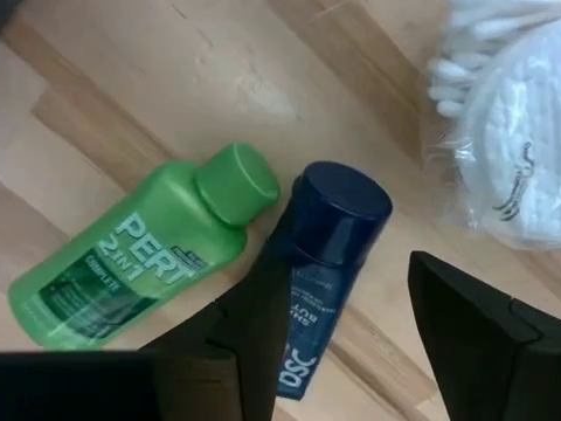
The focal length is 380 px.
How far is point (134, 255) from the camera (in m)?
0.114
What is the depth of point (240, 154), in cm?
11.0
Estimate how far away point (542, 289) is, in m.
0.138
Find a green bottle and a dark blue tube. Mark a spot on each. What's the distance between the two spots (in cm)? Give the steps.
Green bottle: at (125, 275), depth: about 11.5 cm
Dark blue tube: at (330, 216), depth: about 10.2 cm
Gap across the image: about 6.4 cm
Depth gap = 11.5 - 10.2 = 1.3 cm
Total distance = sqrt(gap across the image^2 + depth gap^2) = sqrt(6.4^2 + 1.3^2) = 6.5 cm
